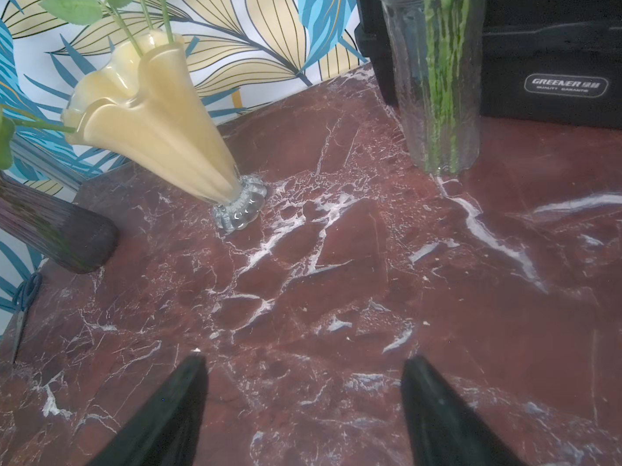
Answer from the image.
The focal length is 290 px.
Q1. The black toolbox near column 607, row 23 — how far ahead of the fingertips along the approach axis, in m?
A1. 0.196 m along the approach axis.

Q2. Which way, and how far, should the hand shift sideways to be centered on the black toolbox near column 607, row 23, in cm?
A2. Something like 23.1 cm right.

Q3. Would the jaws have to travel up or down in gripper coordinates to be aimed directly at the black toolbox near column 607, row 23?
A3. The gripper should go up.

